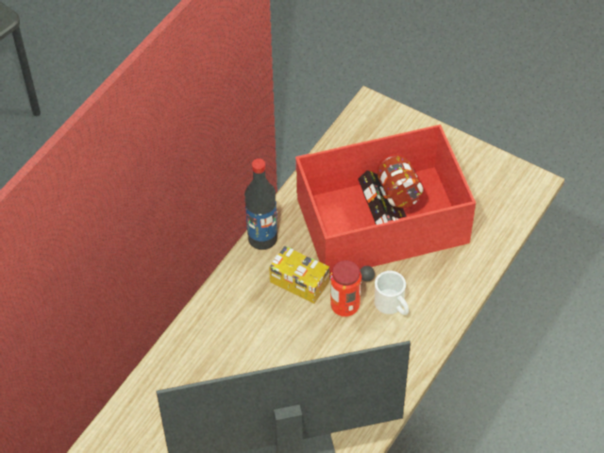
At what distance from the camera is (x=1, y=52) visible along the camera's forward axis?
4974mm

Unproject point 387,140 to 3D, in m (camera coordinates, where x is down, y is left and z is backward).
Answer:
(-0.217, -0.214, -3.489)

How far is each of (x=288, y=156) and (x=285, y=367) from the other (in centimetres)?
196.5

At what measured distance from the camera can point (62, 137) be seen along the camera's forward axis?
315.2 centimetres

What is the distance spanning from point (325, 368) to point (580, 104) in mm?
2295

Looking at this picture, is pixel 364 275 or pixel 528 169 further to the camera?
pixel 528 169

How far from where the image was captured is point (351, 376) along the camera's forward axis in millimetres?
2873

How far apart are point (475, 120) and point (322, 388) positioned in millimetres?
2079

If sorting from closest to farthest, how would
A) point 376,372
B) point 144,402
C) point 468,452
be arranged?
1. point 376,372
2. point 144,402
3. point 468,452

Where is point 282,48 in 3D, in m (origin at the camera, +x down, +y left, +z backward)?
(-0.636, 0.069, -4.971)

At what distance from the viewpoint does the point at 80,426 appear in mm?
3953

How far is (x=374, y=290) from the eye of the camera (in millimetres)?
3419

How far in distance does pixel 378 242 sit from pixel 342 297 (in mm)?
177

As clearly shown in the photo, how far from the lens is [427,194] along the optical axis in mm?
3586

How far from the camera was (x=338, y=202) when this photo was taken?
11.726ft

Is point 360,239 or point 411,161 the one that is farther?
point 411,161

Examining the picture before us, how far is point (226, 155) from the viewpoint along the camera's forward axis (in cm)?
400.4
